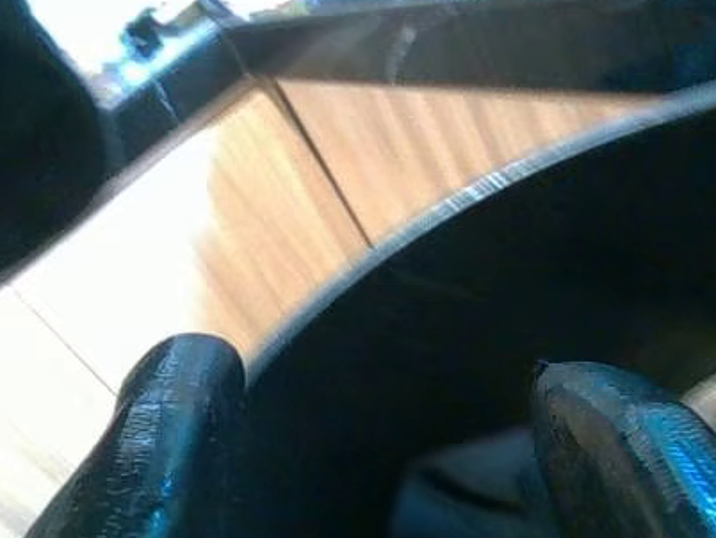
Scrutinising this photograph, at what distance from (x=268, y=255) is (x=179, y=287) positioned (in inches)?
5.59

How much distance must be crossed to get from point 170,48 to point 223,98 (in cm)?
9.8

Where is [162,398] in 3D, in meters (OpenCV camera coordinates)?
(-0.021, 0.014, 0.076)

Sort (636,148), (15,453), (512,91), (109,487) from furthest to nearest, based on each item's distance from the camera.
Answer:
1. (15,453)
2. (512,91)
3. (636,148)
4. (109,487)

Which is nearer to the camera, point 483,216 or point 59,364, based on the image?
point 483,216

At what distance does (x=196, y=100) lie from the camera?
0.981 m

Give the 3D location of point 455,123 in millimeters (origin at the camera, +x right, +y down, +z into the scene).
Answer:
(100, -150, 765)

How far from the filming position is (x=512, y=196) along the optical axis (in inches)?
10.53

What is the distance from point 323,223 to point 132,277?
11.76 inches

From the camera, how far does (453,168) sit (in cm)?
81.6

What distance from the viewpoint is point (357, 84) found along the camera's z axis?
862 millimetres

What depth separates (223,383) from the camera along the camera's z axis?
0.085 metres

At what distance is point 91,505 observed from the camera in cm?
6.2

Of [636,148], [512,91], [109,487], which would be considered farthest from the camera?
[512,91]

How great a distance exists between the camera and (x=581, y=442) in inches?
3.27

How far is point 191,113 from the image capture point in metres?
0.981

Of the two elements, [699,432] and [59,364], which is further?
[59,364]

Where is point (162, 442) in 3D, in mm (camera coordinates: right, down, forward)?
(-19, 17, 68)

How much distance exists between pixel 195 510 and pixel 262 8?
959 millimetres

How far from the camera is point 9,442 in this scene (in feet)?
3.171

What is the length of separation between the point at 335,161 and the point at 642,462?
3.077 feet

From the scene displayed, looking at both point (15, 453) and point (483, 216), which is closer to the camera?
point (483, 216)
